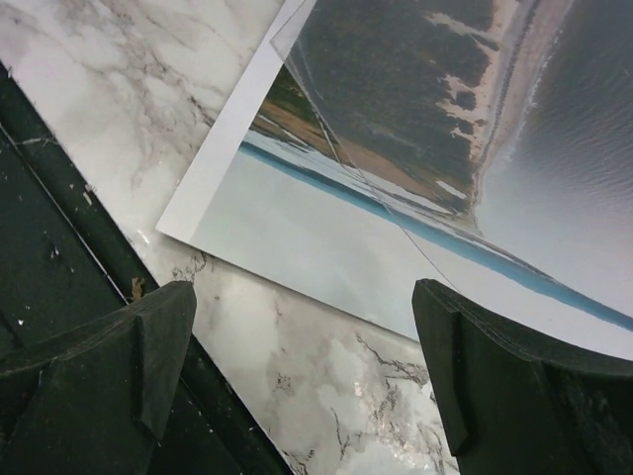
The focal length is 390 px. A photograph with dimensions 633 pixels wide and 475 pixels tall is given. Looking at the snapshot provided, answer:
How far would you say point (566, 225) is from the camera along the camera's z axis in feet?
0.783

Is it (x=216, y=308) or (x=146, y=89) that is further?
(x=146, y=89)

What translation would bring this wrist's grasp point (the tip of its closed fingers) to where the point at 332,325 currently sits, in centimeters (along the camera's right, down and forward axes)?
(1.3, 2.2, 3.9)

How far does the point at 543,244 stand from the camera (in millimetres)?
230

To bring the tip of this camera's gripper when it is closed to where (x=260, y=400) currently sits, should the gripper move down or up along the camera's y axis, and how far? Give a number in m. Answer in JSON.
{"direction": "down", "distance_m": 0.051}

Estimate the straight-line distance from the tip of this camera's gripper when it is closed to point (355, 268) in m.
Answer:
0.055

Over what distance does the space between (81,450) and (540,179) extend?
10.42 inches

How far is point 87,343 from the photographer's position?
8.5cm

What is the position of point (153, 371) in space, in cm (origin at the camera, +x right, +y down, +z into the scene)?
(-4.8, 3.8, 11.2)

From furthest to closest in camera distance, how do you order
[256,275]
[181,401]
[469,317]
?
1. [256,275]
2. [181,401]
3. [469,317]

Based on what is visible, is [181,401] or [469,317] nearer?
[469,317]

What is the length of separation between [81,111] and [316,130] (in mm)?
119

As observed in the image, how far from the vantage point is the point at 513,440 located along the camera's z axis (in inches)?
3.02

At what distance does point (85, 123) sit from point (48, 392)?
16.1 cm

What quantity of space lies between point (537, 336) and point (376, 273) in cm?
11.3

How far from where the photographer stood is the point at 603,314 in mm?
226

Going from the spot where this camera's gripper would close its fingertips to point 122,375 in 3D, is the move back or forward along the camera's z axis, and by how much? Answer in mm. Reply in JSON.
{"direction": "back", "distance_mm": 55}

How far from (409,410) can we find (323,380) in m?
0.045

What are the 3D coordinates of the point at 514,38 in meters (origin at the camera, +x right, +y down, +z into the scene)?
(0.141, -0.146, 0.278)

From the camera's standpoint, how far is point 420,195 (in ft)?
0.721

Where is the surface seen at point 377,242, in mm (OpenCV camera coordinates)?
(31, 2, 205)

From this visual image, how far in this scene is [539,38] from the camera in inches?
11.19

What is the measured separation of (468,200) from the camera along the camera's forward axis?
0.743 feet

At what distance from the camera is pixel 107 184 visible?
18.3 cm

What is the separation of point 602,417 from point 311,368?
0.138 m

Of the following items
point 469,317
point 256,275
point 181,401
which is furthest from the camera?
point 256,275

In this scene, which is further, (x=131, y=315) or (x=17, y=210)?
(x=17, y=210)
